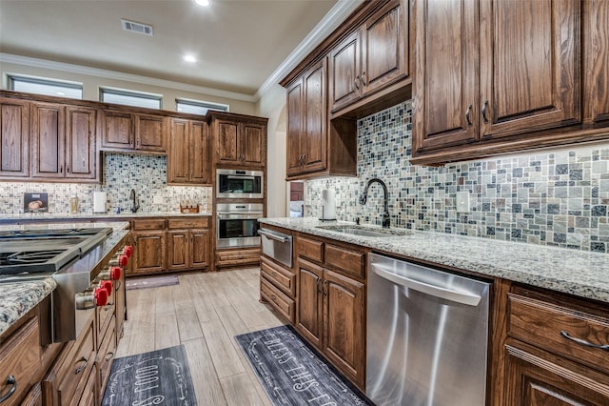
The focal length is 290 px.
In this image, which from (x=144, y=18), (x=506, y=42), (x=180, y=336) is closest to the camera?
(x=506, y=42)

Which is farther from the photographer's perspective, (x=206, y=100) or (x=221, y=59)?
(x=206, y=100)

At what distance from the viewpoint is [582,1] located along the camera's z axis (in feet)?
3.40

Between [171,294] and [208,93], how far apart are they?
11.5ft

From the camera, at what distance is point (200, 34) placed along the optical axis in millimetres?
3422

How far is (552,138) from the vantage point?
1.13m

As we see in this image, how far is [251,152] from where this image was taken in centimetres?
486

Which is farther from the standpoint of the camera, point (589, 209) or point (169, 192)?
point (169, 192)

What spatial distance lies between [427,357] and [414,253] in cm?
44

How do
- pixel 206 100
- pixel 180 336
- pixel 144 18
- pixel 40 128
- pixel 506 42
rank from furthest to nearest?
pixel 206 100 > pixel 40 128 > pixel 144 18 > pixel 180 336 > pixel 506 42

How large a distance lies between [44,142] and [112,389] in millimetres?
3768

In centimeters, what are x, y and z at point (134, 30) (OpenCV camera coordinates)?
(-197, -201, 331)

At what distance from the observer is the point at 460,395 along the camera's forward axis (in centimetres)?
110

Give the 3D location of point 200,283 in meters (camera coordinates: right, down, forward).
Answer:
(-1.45, 1.12, 3.96)

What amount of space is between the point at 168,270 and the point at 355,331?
3.54m

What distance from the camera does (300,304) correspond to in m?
2.31

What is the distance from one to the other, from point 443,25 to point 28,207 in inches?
214

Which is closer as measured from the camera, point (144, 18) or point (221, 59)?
point (144, 18)

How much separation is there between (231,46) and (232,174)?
187cm

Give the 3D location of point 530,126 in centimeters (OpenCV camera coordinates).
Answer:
(95, -32, 120)

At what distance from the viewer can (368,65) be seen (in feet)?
6.79

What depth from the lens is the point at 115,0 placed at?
2816 millimetres

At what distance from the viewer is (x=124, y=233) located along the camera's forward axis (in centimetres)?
189
